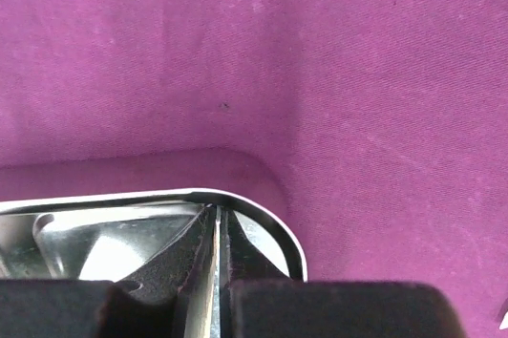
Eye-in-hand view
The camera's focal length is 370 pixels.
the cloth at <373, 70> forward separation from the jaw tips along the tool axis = 2.3 cm.
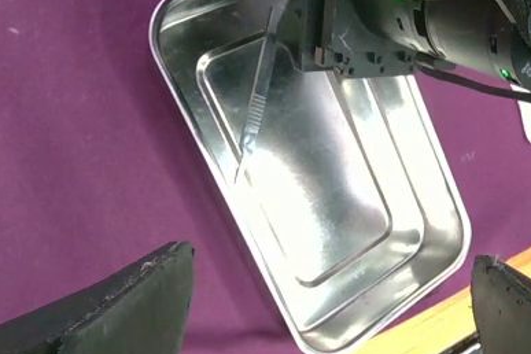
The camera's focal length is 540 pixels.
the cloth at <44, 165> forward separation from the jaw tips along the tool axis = 11.5 cm.
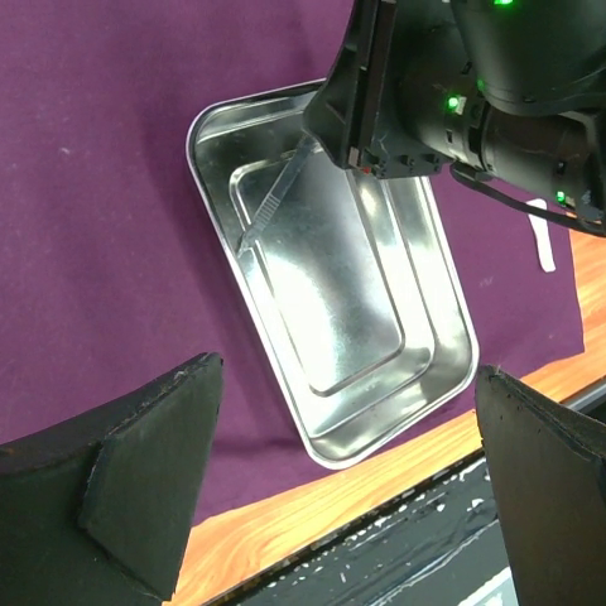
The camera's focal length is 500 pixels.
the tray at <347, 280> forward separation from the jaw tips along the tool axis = 17.4 cm.
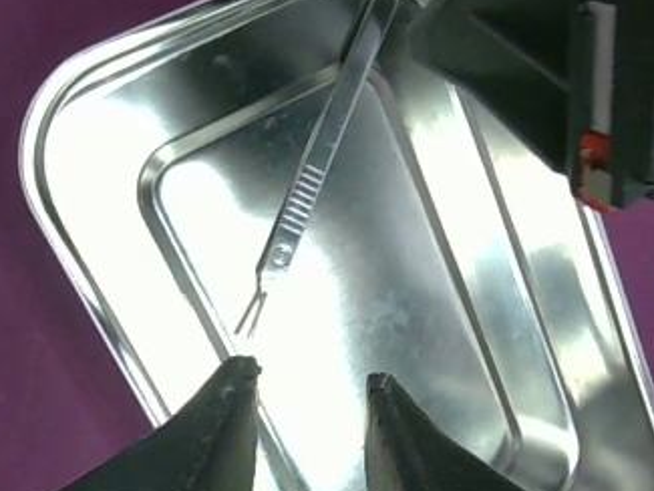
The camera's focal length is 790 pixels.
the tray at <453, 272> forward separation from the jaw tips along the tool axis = 11.0 cm.
